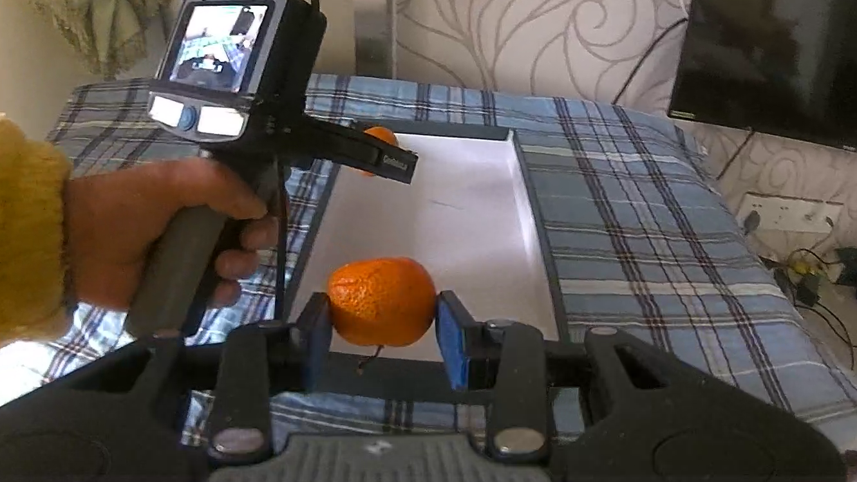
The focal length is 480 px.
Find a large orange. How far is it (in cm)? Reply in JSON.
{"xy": [381, 300], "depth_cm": 13.1}
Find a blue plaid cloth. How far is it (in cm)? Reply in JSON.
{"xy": [649, 251], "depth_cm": 37.9}
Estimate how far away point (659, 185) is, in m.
0.47
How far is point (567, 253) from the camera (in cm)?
38.4
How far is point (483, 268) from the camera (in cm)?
36.7
